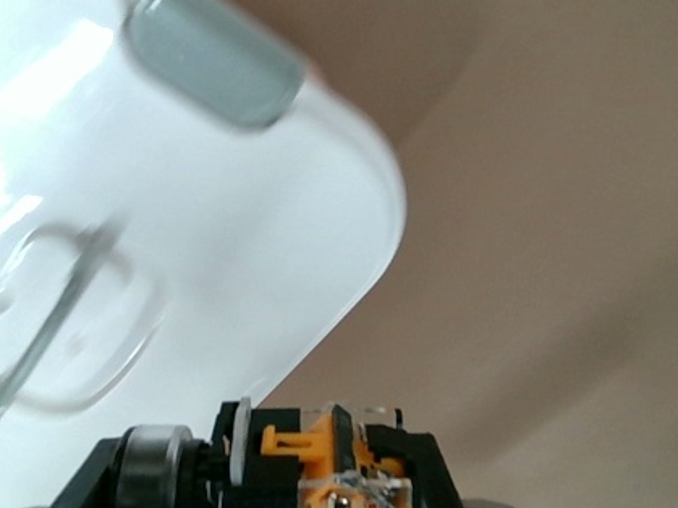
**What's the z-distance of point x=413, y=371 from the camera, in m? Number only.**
0.554

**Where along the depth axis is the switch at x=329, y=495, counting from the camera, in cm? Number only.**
12.9

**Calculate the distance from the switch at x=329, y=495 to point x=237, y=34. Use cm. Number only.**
16.6

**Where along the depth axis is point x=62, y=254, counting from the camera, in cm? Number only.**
27.4

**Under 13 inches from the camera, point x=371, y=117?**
No.

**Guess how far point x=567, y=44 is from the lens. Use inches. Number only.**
15.5

